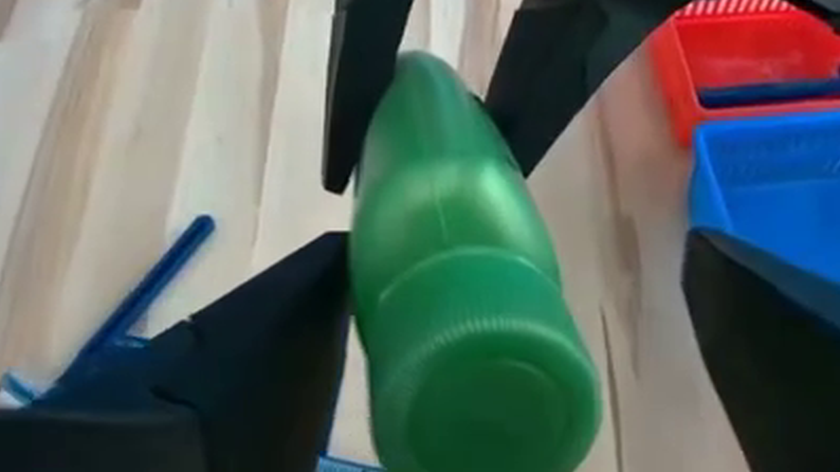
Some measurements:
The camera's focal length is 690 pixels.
- Side of the red basket near (737, 39) with respect to the end effector: left or right?
- Looks like right.
- if the hand moves 80cm straight ahead, does it still fall short of the red basket near (737, 39)
Return a boolean.
- false
